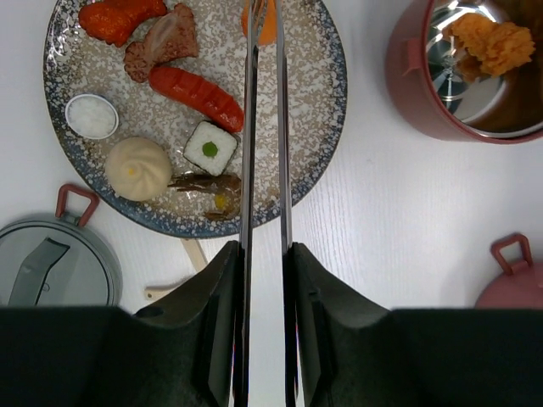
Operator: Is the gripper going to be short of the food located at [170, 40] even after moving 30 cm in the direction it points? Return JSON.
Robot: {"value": false}
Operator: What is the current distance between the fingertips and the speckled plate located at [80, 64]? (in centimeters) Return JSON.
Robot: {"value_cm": 28.0}
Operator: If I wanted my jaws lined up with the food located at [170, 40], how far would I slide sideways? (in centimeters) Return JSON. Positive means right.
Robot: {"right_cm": -9.2}
